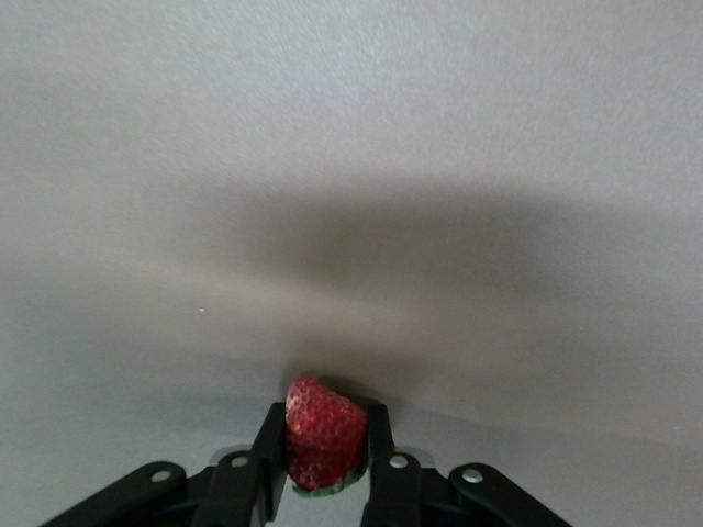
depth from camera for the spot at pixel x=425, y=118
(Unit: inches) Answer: 4.9 inches.
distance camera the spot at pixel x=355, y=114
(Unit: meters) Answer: 0.126 meters.
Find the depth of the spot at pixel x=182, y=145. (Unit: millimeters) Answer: 132 millimeters.
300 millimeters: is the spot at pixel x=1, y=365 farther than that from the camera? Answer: No.
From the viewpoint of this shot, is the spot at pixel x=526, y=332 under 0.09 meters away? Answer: No.
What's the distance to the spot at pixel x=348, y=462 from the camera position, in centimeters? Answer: 13.8 centimeters.
